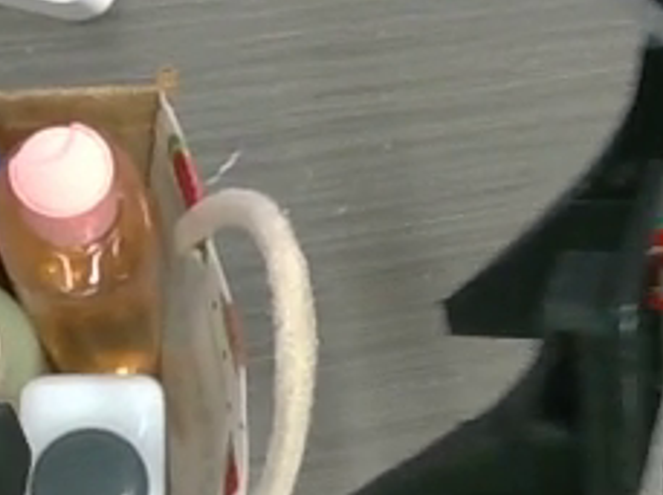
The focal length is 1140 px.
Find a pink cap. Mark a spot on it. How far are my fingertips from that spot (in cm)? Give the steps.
Where the fingertips would meet: at (342, 438), depth ≈ 14.9 cm
Pink cap: at (59, 175), depth ≈ 33.6 cm
Ahead = object depth − fingertip depth = 33.6 − 14.9 = 18.7 cm
Right of the fingertips ≈ -8.7 cm
Down from the fingertips ≈ -5.6 cm
Distance = √(ahead² + right² + down²) = √(18.7² + (-8.7)² + (-5.6)²) = 21.4 cm
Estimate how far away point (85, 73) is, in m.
0.56
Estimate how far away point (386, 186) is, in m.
0.57
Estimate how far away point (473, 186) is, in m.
0.58
